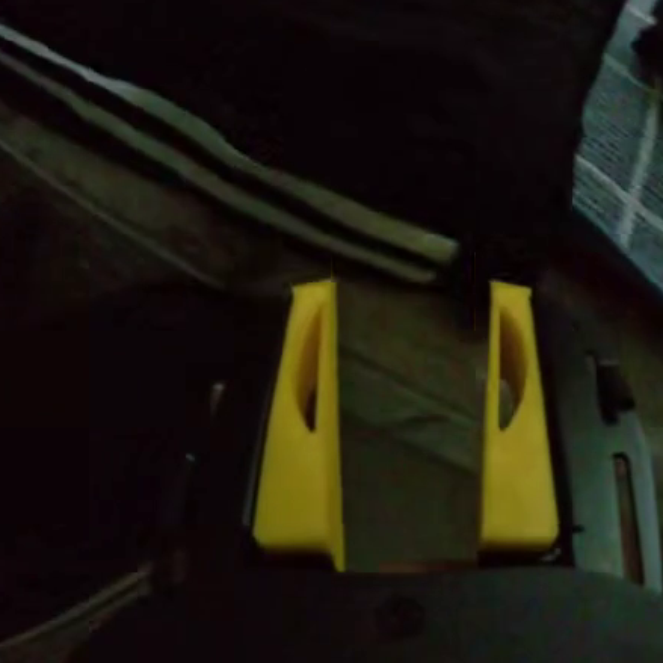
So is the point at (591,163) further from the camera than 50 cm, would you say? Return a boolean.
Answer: false
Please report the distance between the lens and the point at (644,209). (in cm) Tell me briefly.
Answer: The estimated depth of the point at (644,209) from the camera is 27.7 cm.
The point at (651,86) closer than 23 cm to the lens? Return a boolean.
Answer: false
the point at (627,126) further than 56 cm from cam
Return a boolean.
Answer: false
